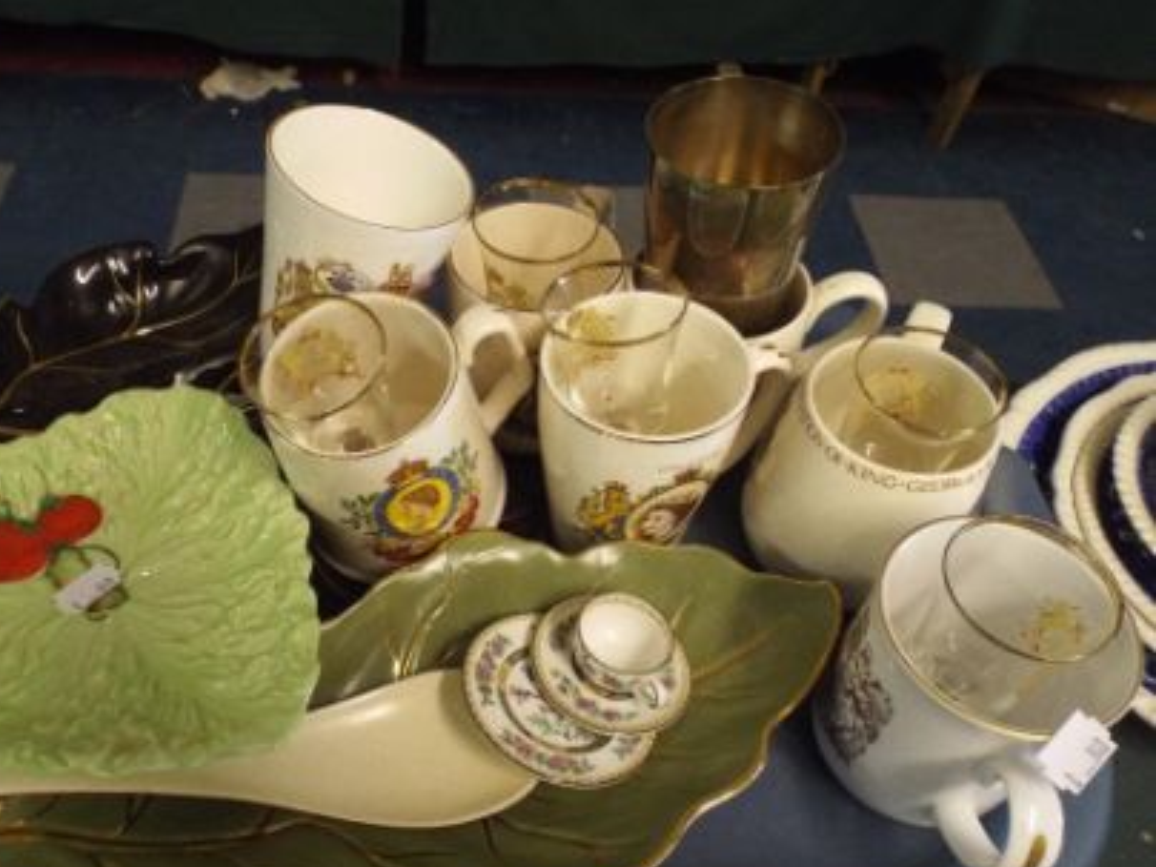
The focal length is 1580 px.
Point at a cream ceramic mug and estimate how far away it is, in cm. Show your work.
Location: (977, 685)
Opposite edges: (922, 825), (1037, 522)
Apparent size = sqrt((1037 - 922)^2 + (825 - 522)^2) = 324 px
Actual size: about 10.6 cm
Depth = focal length * actual size / apparent size = 1580 * 10.6 / 324 = 51.7 cm
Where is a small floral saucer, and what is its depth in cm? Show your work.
Location: (539, 716)
Opposite edges: (470, 648), (613, 782)
Apparent size = sqrt((613 - 470)^2 + (782 - 648)^2) = 196 px
Actual size: about 6.5 cm
Depth = focal length * actual size / apparent size = 1580 * 6.5 / 196 = 52.4 cm
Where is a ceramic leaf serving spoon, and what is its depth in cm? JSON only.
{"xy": [330, 762], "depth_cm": 53.1}
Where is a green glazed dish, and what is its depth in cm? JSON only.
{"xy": [470, 859], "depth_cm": 51.7}
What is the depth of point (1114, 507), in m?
0.711
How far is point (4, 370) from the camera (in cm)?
65.6
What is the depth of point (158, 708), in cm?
51.4
